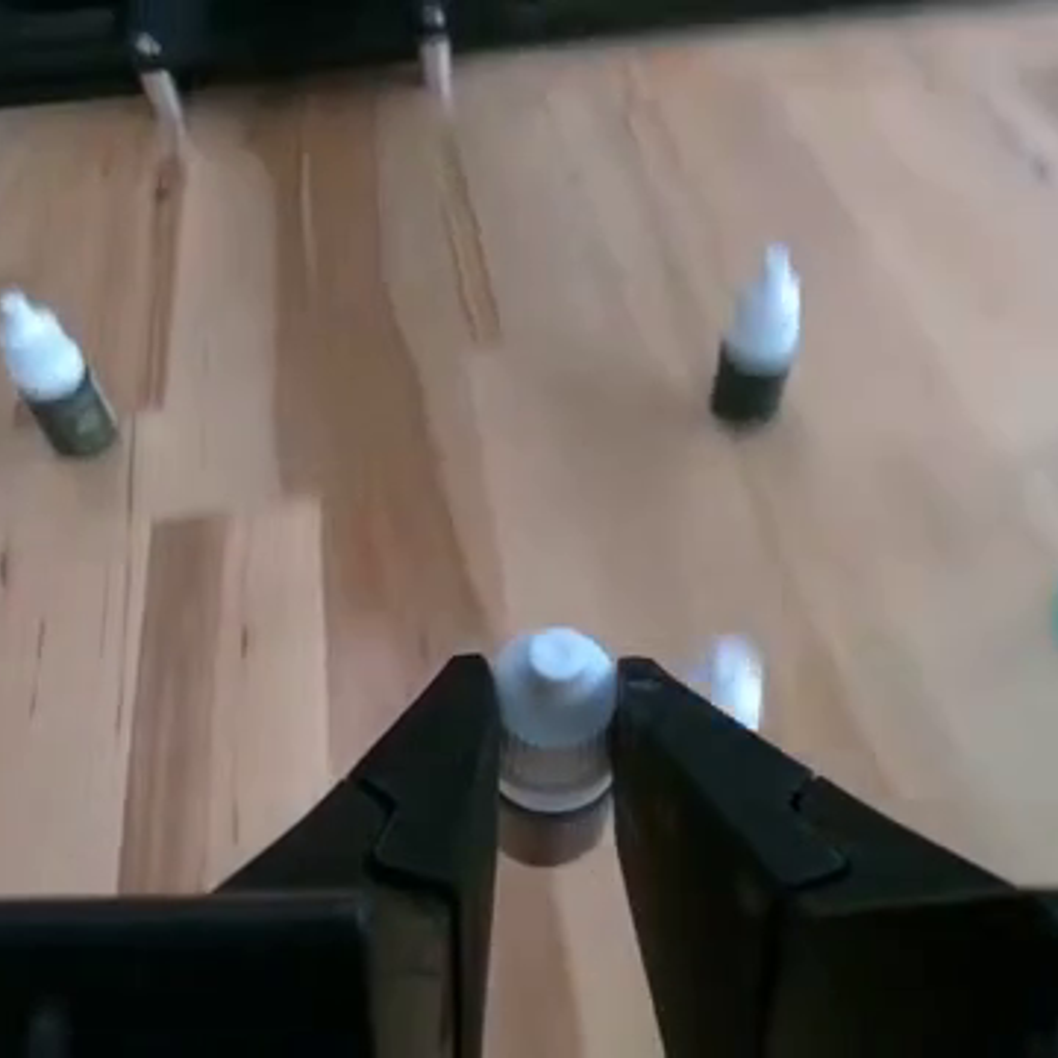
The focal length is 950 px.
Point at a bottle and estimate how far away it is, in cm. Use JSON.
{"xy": [51, 377], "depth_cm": 24.1}
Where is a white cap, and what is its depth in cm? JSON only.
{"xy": [553, 671], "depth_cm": 9.8}
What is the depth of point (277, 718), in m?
0.211
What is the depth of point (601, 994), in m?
0.175
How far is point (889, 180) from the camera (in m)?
0.321
